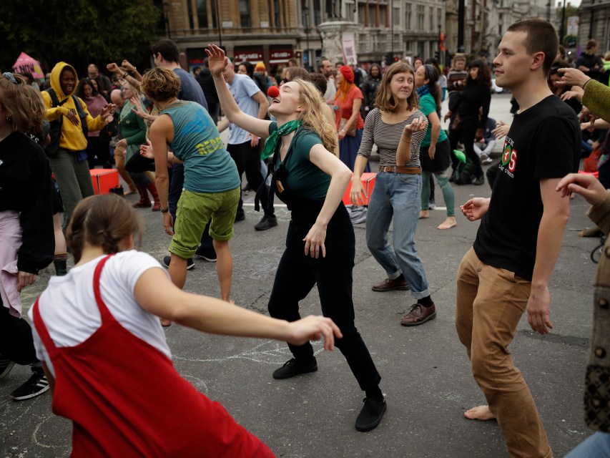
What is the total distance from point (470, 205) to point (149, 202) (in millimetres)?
6517

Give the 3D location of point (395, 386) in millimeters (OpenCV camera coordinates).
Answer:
(557, 975, 3434)

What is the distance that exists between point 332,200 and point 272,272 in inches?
113

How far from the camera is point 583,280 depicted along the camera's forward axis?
4922mm

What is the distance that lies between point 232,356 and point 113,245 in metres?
2.24

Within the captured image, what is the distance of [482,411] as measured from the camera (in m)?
3.05

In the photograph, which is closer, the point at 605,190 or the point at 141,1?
the point at 605,190

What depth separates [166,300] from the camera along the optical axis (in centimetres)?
162

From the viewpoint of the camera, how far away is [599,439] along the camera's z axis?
1665 millimetres

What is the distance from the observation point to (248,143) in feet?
23.2

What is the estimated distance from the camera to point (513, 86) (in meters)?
2.51

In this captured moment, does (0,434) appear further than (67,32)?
No

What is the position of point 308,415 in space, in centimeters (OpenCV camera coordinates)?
(2, 107, 320)

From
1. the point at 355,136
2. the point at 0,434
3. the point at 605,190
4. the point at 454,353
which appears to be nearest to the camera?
the point at 605,190

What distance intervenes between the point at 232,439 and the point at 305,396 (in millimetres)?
1666

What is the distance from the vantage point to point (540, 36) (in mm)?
2443

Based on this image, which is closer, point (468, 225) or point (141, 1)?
point (468, 225)

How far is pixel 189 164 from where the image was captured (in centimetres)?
447

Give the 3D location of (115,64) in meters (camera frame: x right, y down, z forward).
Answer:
(-2.05, -1.78, 6.07)

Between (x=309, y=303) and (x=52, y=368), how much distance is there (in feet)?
10.2

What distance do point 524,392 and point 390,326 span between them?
1765mm

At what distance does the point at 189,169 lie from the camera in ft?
14.6

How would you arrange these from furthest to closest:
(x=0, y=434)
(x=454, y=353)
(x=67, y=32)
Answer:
(x=67, y=32) → (x=454, y=353) → (x=0, y=434)
